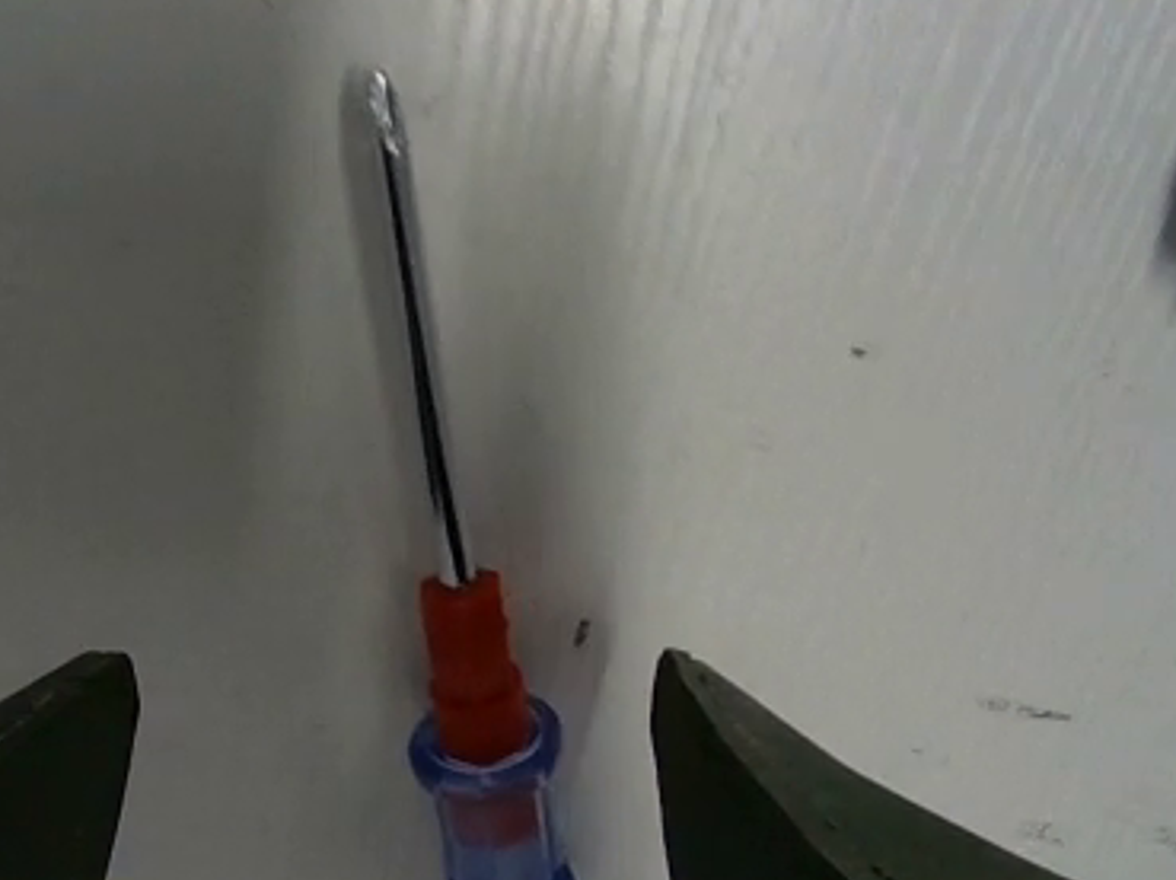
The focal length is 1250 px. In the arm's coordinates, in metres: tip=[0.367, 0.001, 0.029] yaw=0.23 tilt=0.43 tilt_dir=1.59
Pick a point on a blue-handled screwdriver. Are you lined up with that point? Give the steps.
Blue-handled screwdriver: at (486, 744)
Spot straight below the gripper: (380, 599)
Error right in the image ≈ 0.012 m
Error up in the image ≈ -0.013 m
Image right, in the arm's axes = (cos(yaw), sin(yaw)) = (cos(0.23), sin(0.23)) = (0.974, 0.228)
Image up, in the arm's axes = (-sin(yaw), cos(yaw)) = (-0.228, 0.974)
Move = error right * image right + error up * image up = 0.012 * (0.974, 0.228) + (-0.013) * (-0.228, 0.974) = (0.015, -0.010) m
Target = tip + move = (0.367, 0.001) + (0.015, -0.010) = (0.382, -0.009) m
Distance to move = sqrt(0.015^2 + (-0.010)^2) = 0.018 m
Lined up (within 0.02 m)? 0.018 < 0.02, so yes
